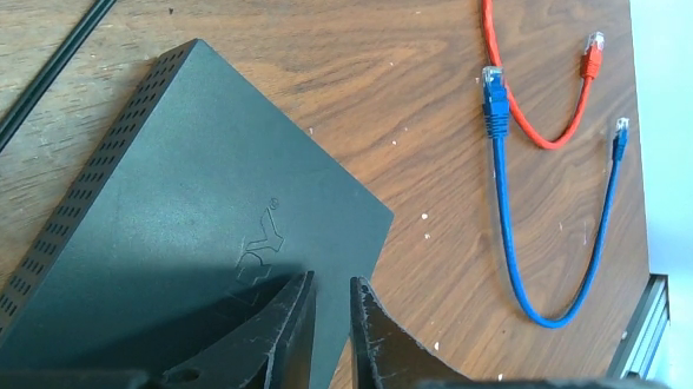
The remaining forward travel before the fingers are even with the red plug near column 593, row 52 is 290 millimeters.
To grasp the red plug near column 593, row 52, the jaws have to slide right.
